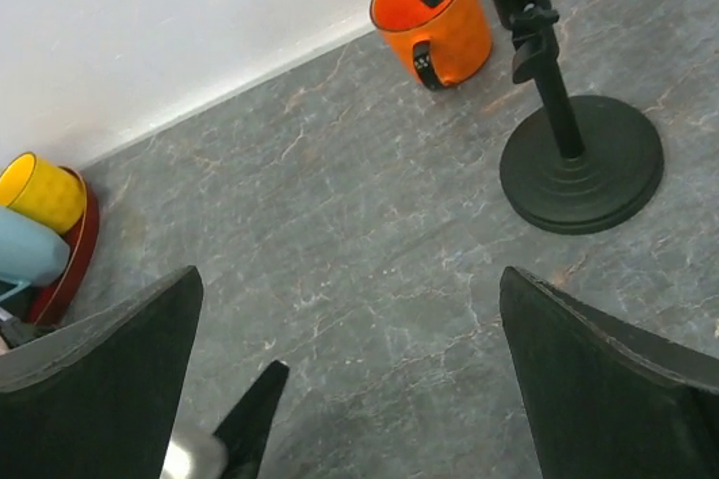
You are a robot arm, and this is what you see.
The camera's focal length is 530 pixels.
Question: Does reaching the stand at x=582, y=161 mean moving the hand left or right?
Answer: right

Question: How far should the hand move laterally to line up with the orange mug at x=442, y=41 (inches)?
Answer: 2.9 in to the right

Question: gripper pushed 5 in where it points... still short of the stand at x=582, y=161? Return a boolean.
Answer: true

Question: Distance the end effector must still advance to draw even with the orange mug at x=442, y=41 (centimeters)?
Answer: about 30.2 cm

